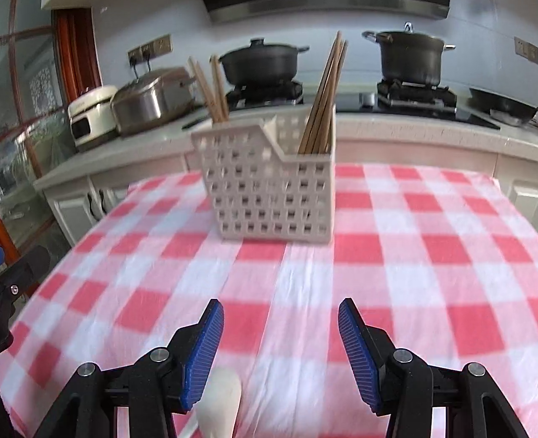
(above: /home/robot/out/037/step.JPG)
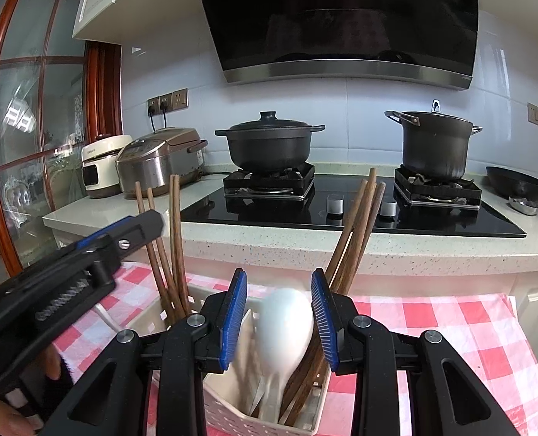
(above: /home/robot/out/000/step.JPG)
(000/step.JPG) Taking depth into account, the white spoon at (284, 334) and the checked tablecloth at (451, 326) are 32.5 cm apart.
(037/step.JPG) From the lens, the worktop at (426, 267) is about 23.9 cm away.
